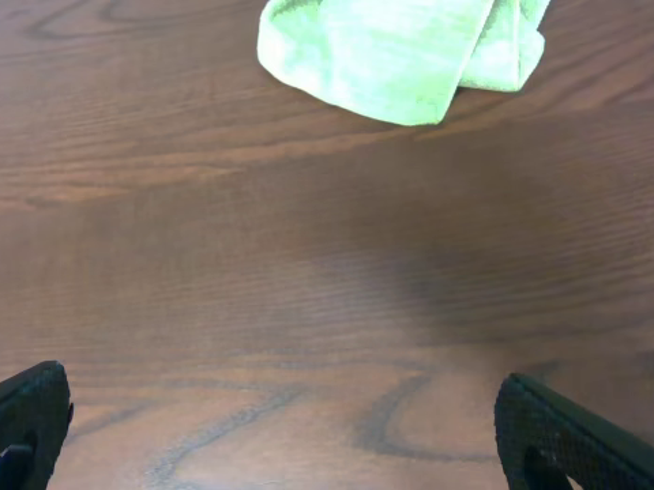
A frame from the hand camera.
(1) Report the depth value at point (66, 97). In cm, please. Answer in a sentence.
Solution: Point (66, 97) sits 42.1 centimeters from the camera.
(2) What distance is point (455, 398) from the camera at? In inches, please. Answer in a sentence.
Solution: Point (455, 398) has a depth from the camera of 11.1 inches.
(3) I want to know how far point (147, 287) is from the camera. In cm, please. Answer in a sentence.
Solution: Point (147, 287) has a depth from the camera of 33.0 centimeters.
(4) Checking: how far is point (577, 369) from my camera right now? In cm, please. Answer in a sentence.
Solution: From the lens, point (577, 369) is about 28.2 centimeters away.
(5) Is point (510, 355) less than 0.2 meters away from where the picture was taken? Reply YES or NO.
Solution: NO
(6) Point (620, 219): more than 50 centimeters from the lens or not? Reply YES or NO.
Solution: NO
